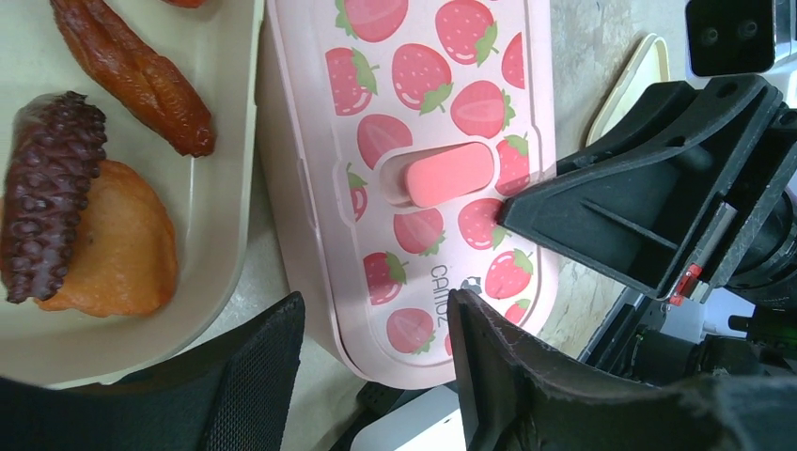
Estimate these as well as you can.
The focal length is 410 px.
The left/right displacement of the beige tray at <65, 349> relative to the tool tip is 9.3 cm left.
